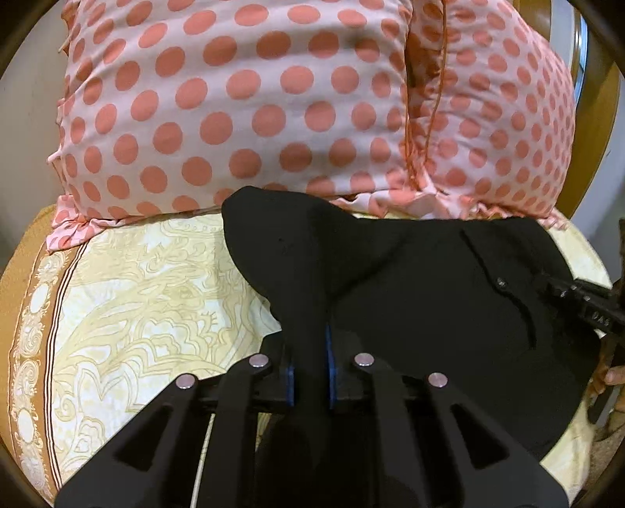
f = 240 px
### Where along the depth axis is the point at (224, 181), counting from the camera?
The depth is 0.199 metres.

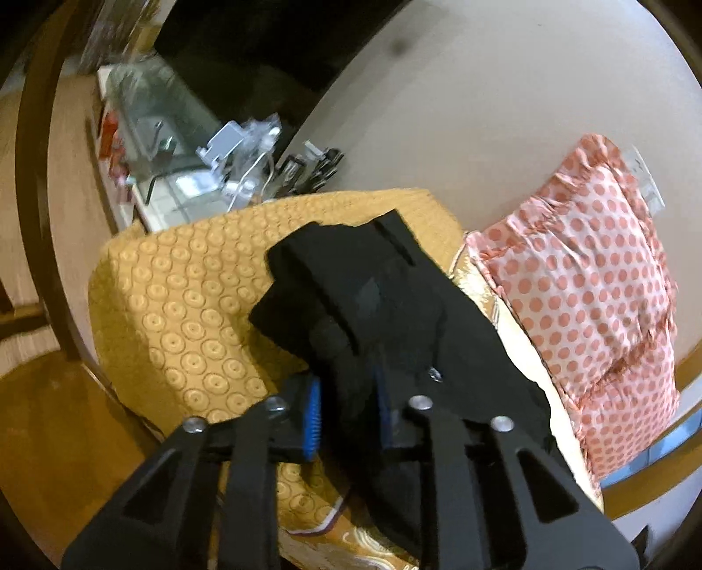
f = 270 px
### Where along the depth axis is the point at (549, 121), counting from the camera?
The depth is 0.386 metres.

